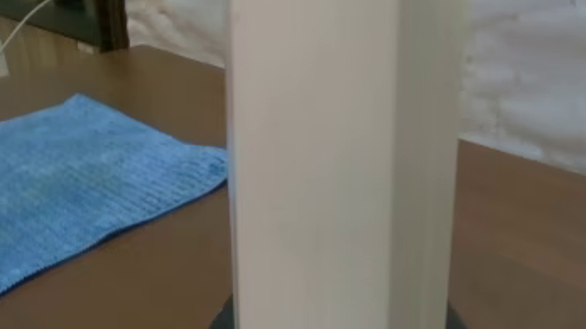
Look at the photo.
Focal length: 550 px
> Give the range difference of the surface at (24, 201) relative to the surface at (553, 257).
about 101 millimeters
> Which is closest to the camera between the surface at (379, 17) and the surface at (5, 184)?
the surface at (379, 17)
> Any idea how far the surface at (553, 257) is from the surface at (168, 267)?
about 253 millimeters
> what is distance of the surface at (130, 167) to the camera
about 497 millimeters
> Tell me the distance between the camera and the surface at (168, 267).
about 374 millimeters
